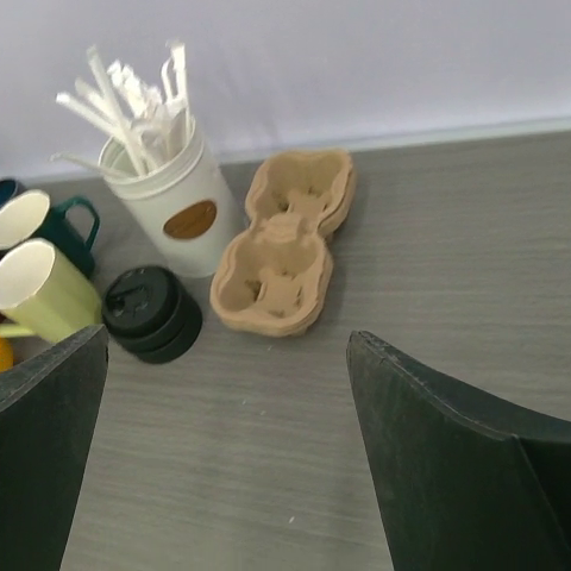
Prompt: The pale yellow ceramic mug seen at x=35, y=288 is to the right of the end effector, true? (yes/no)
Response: no

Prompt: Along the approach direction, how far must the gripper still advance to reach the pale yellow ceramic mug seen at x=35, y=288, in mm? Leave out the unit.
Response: 204

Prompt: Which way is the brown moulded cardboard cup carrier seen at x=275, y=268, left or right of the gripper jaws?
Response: right

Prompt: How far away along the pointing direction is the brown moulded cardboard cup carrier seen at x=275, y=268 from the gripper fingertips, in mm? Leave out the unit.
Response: 231

